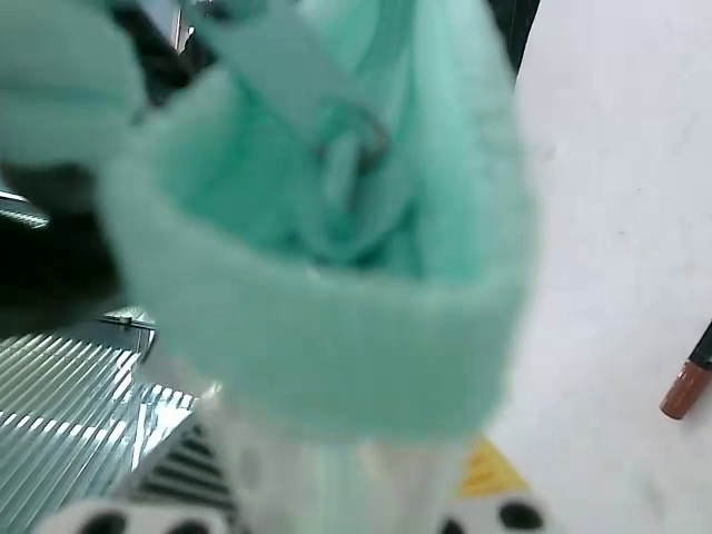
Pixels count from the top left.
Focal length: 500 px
Measured point to point, the spot at pixel (554, 325) and the brown-ended stick seen at (683, 391) are 4.4 in apart.
The depth of the brown-ended stick seen at (683, 391) is 8.1 in.
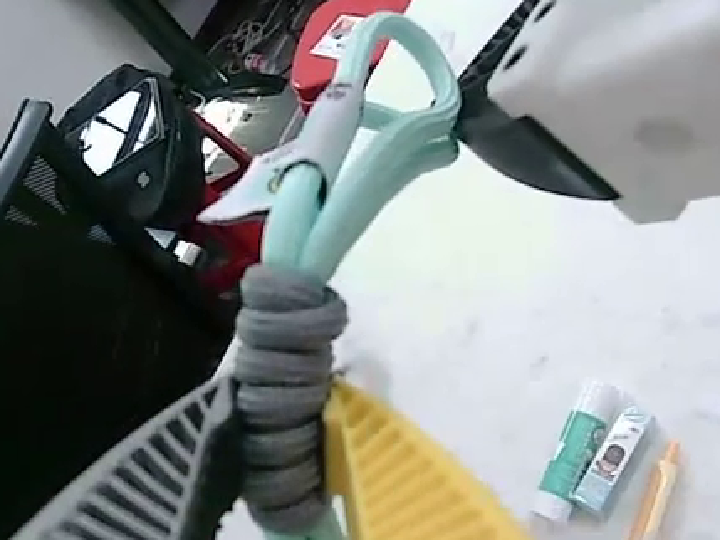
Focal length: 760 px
Measured point to point, the grey wrapped collar seen at (284, 366) and the small flat printed packet seen at (610, 460) are 12.6 in apart.
The depth of the spot at pixel (413, 337) is 21.0 in.
